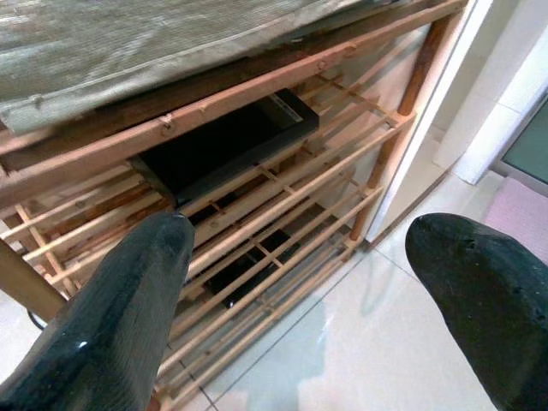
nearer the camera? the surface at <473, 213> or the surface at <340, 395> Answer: surface at <340, 395>
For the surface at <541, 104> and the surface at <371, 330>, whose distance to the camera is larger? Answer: surface at <541, 104>
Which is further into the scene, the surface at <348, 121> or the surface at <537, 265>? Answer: surface at <348, 121>
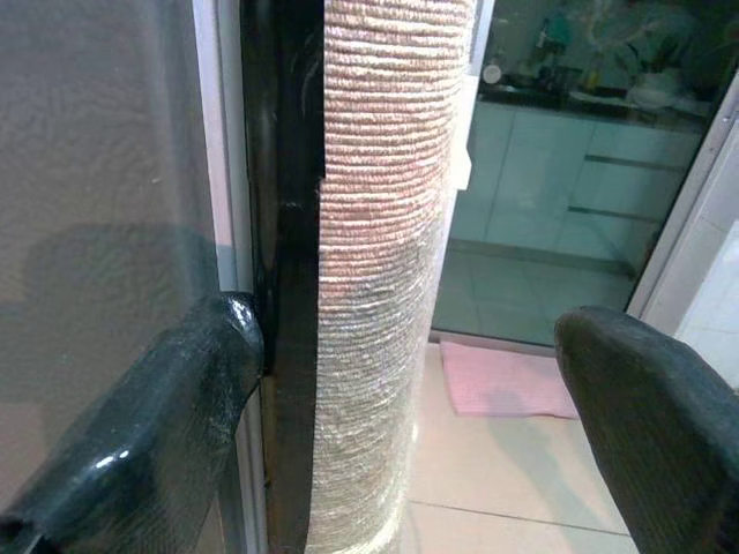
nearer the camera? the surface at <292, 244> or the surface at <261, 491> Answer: surface at <292, 244>
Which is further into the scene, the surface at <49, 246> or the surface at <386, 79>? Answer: surface at <49, 246>
